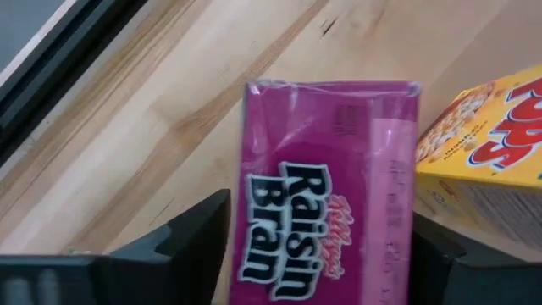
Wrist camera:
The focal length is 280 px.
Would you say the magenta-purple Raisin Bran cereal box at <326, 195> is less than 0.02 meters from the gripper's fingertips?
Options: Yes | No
No

